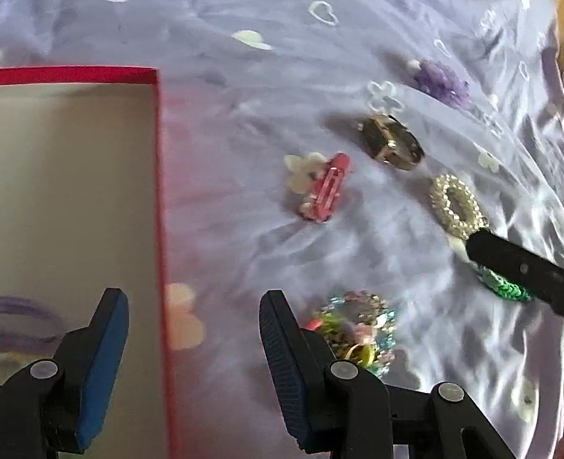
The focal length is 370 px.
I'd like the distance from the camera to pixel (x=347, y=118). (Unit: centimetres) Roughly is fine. 31
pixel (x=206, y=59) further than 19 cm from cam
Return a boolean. True
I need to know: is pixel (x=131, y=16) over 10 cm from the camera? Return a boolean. True
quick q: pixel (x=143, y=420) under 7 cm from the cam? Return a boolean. False
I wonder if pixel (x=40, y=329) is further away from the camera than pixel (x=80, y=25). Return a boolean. False
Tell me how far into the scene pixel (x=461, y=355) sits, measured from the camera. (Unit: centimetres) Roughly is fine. 23
